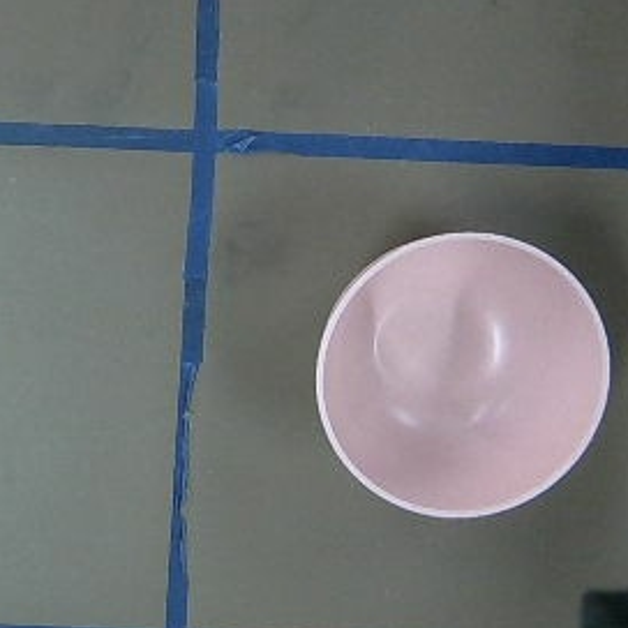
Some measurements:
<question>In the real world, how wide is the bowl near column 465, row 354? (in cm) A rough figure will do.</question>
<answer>12</answer>
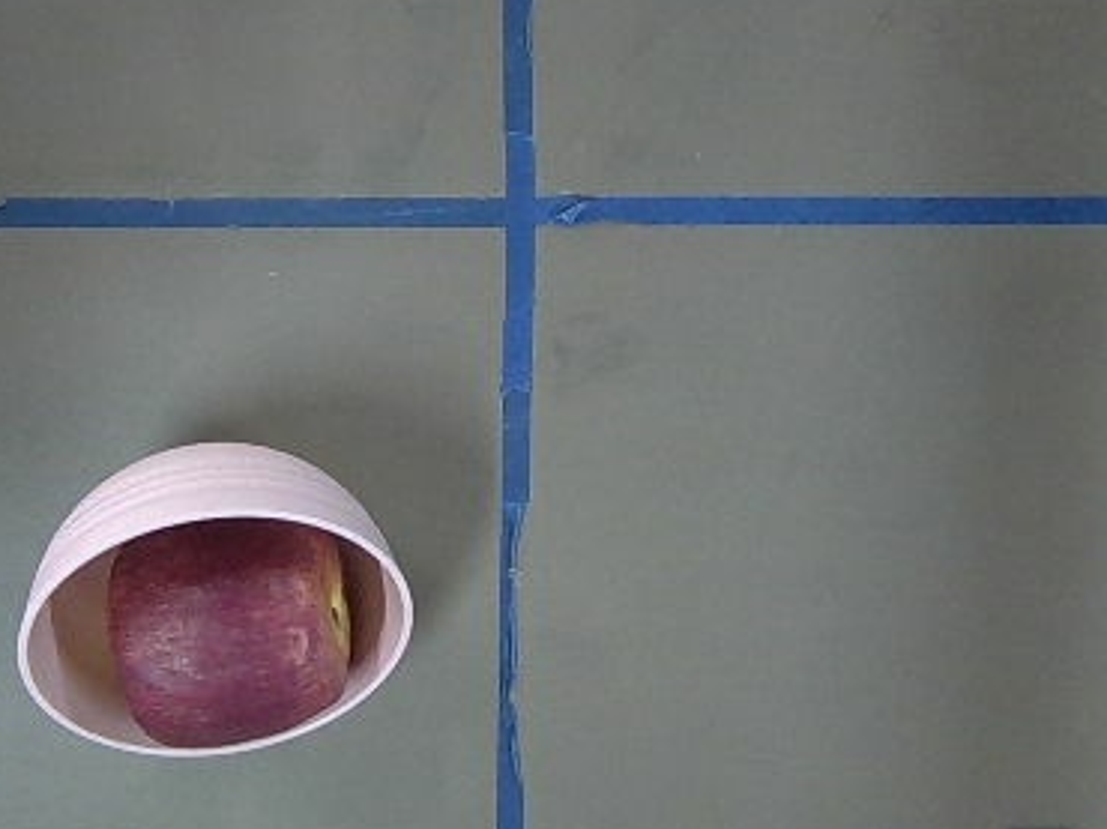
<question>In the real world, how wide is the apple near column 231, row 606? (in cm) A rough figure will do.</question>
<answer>7</answer>
